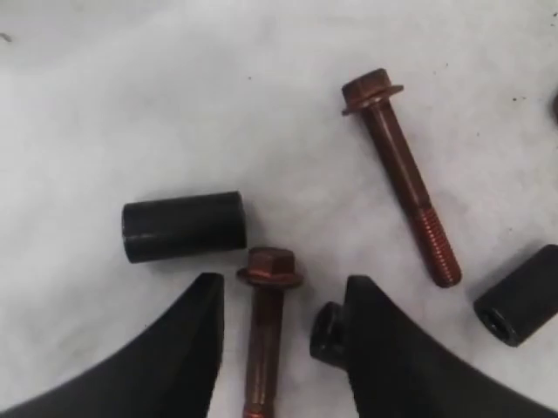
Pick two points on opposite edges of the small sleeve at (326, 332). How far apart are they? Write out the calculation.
True span ≈ 1.8 cm
Opposite edges: (326, 304), (328, 363)
Span in the image = sqrt((328 - 326)^2 + (363 - 304)^2) = 59 px
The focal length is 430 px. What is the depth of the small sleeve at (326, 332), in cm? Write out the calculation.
Depth = focal length * true span / span in the image = 430 * 1.8 / 59 = 13.1 cm
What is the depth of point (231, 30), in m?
0.143
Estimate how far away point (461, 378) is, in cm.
7.1
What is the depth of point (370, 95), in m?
0.133
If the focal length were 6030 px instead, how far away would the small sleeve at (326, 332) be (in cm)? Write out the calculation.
Depth = focal length * true span / span in the image = 6030 * 1.8 / 59 = 184.0 cm
